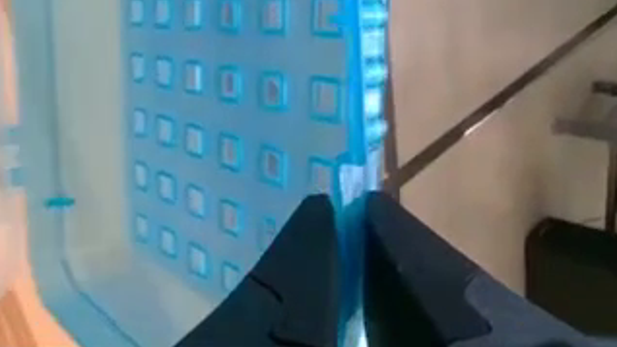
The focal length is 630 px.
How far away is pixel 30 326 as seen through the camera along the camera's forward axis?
9.43 inches

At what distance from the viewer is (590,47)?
117.31 inches

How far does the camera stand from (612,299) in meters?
3.010

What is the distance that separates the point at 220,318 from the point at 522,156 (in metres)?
2.747

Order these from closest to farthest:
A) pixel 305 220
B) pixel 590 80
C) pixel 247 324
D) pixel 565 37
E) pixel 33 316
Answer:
pixel 247 324 → pixel 305 220 → pixel 33 316 → pixel 565 37 → pixel 590 80

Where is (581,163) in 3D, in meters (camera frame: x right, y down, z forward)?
(1.370, -0.055, 3.226)

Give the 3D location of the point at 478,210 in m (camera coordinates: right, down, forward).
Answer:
(0.644, 0.135, 2.449)

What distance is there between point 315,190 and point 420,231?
3.9 centimetres

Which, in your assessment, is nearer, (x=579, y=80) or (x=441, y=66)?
(x=441, y=66)

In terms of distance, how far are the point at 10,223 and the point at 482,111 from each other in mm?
2225

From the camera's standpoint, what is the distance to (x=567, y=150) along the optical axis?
9.969 ft

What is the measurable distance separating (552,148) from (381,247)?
9.864ft

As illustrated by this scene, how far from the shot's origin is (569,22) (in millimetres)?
2714

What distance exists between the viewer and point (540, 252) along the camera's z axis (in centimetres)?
315.3

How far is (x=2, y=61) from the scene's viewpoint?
205 mm

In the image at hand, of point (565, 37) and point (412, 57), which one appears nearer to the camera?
point (412, 57)

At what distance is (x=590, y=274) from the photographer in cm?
302.6

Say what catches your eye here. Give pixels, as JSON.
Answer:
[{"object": "blue lid", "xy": [235, 35]}]
